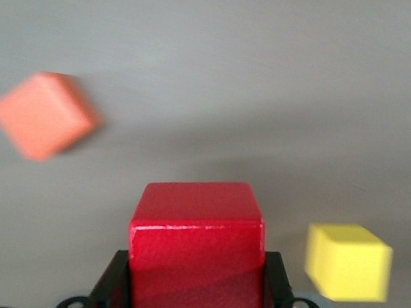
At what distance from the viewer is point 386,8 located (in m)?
0.344

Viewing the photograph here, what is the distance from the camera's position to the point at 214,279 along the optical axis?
0.151 metres

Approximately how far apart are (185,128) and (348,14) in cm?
18.3

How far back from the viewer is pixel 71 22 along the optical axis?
1.075 ft

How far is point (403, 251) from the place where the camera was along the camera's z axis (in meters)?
0.385

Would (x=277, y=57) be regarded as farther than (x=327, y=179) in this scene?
No

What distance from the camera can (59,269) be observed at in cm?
36.2

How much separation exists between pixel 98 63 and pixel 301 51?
0.181 m

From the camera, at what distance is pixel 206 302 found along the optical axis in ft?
0.500

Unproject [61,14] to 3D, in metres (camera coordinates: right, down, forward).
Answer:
(-0.123, -0.119, 0.326)

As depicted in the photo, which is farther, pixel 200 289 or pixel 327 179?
pixel 327 179

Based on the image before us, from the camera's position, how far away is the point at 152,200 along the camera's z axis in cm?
17.1

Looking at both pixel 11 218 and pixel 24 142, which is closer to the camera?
pixel 24 142

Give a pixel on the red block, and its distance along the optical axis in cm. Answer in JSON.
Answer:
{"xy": [198, 261], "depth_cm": 14.9}

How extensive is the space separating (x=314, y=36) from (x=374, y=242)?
0.189 m

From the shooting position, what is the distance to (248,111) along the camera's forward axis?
1.150 feet

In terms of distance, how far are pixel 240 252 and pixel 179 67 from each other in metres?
0.225

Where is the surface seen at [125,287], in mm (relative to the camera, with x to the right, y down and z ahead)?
(-29, 49, 148)
